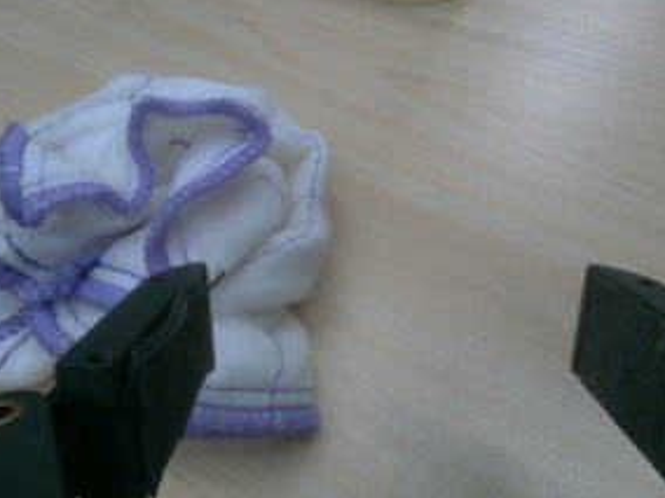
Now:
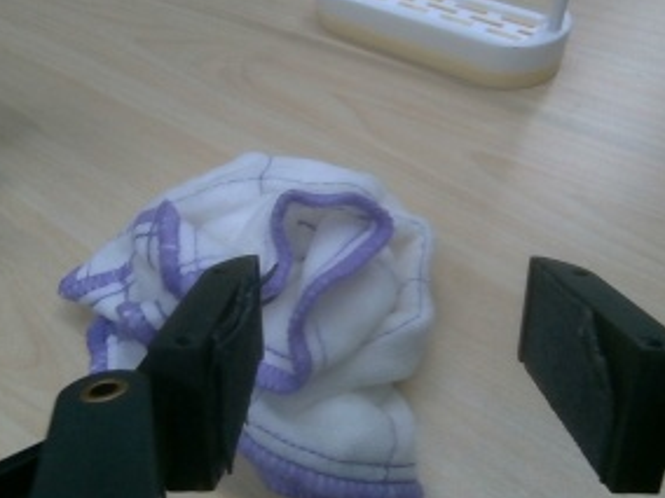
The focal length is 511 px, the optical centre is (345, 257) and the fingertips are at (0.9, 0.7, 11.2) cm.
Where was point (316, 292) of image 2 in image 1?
[175, 205]
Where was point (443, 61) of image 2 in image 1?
out of view
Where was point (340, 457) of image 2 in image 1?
[217, 384]
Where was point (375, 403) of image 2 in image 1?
[264, 328]
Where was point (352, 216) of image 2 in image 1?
[230, 129]
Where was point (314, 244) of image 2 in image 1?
[185, 161]
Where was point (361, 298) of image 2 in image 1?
[237, 213]
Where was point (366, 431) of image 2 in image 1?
[247, 355]
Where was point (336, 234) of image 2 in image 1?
[209, 149]
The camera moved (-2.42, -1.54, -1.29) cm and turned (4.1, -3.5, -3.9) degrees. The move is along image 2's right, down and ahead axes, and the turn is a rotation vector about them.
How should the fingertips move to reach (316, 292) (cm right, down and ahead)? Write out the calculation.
Match in image 1: (175, 205)
Lens distortion: small
Corrected for the turn = (175, 205) rotated by (-4.1, 3.5, 3.9) degrees = (212, 232)
Disparity in x = 212 - 316 = -104 px
Pixels from centre = 212 - 345 = -133 px
Depth = (focal length · move right - pixels from centre · move ahead) / disparity = (511 · (-2.42) - (-133) · (-1.29)) / (-104) = (-1236.62 - 171.57) / (-104) = -1408.19 / (-104) = 13.5 cm
Right of the camera = (x - centre x) · depth / focal length = (316 - 345) · 13.5 / 511 = -0.8 cm
Down from the camera = (y - centre y) · depth / focal length = (292 - 257) · 13.5 / 511 = 0.9 cm
Offset = (right, down, depth) - fingertips = (-0.8, 0.9, 13.5) - (0.9, 0.7, 11.2) = (-1.7, 0.2, 2.3) cm
Between the fingers? no
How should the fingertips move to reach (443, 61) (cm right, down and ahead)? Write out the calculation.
Match in image 1: out of view, so can't triangulate
Estimated depth ≈ 28.6 cm
Right of the camera = (x - centre x) · depth / focal length = (443 - 345) · 28.6 / 511 = 5.5 cm
Down from the camera = (y - centre y) · depth / focal length = (61 - 257) · 28.6 / 511 = -11.0 cm
Offset = (right, down, depth) - fingertips = (5.5, -11.0, 28.6) - (0.9, 0.7, 11.2) = (4.6, -11.7, 17.4) cm
Between the fingers? no
